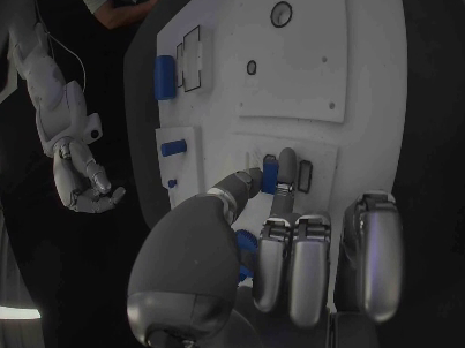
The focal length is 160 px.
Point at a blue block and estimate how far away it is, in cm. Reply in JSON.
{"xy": [164, 65], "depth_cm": 20.1}
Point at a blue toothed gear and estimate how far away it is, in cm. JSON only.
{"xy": [245, 240], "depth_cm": 20.9}
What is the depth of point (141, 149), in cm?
43.1
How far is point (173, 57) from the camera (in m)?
0.215
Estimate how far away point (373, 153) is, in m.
0.101
